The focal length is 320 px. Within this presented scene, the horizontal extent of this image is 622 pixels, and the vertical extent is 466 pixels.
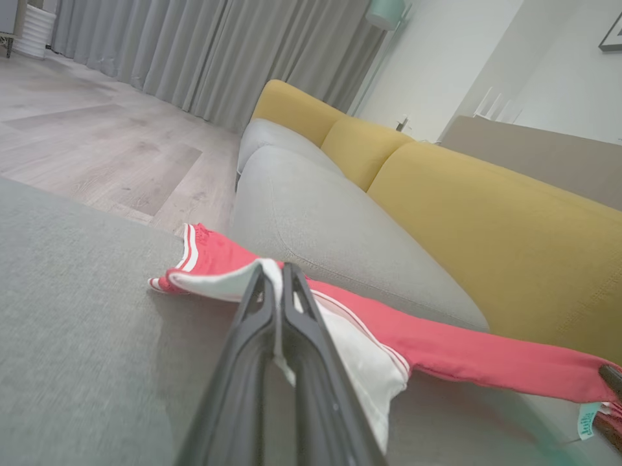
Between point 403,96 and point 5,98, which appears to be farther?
point 403,96

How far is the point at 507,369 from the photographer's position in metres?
0.28

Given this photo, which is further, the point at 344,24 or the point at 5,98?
the point at 344,24

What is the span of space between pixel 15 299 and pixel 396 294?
1.857 feet

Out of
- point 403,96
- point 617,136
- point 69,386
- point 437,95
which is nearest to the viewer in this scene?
point 69,386

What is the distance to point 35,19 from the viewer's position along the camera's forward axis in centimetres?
210.2

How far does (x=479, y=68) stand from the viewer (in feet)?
5.84

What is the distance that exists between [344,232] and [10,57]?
2783 mm

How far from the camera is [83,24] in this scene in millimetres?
2809

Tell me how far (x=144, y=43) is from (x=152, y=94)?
467mm

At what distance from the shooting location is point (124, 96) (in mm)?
2513

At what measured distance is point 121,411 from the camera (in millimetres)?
145

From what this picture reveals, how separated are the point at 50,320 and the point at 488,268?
3.019 ft

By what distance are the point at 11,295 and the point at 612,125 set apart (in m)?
1.86

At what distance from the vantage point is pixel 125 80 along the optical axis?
307.7 centimetres

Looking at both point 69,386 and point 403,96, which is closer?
point 69,386

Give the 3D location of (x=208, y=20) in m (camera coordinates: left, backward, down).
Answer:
(0.991, -3.013, -2.066)

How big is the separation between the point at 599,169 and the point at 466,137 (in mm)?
690

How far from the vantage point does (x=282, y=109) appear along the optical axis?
262.8cm

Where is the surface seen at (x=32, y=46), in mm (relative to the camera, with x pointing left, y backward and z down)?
(2134, -2183, -1453)

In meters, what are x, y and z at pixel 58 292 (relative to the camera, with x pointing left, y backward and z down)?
(0.167, -0.188, 0.039)

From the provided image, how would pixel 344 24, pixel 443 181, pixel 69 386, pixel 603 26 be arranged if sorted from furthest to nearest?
pixel 344 24 → pixel 603 26 → pixel 443 181 → pixel 69 386

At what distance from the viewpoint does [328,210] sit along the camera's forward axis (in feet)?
2.64
